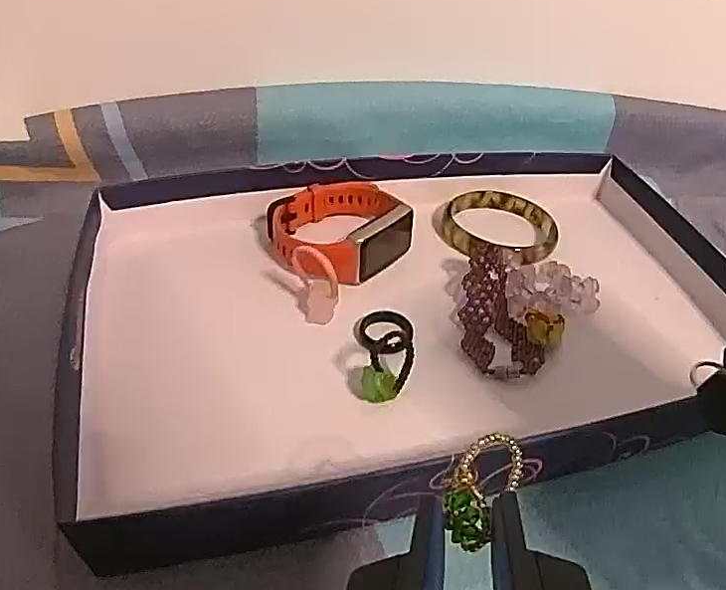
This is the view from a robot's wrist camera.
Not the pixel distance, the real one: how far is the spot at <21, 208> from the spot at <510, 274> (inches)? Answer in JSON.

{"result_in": 11.5}

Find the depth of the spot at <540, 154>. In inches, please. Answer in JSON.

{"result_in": 13.2}

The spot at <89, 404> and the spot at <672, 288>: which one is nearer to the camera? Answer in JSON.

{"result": "spot at <89, 404>"}

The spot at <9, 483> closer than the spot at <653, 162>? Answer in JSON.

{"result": true}

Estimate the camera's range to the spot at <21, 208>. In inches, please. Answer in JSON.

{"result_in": 13.2}

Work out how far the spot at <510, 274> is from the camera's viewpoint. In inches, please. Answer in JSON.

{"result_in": 10.6}

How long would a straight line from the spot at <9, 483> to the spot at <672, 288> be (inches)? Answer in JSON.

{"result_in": 12.6}

